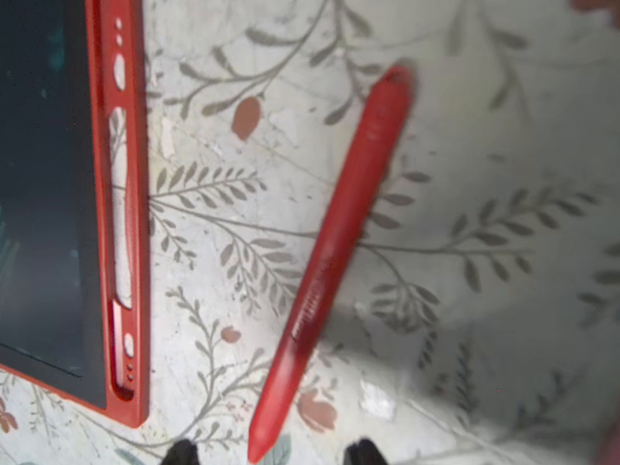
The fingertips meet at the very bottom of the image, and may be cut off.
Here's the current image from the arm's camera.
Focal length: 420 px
**Question:** how far to strafe and how far to raise or lower to aim at the stylus
Measure in cm. No need to be exact. Use a full sentence.
**Answer:** Aiming the tool tip at the stylus without moving forward requires 1 cm right and 3 cm up.

**Question:** Robot self-check: advance 6 cm in gripper direction; still short of the stylus? Write 1 for yes and 0 for no.
**Answer:** 0

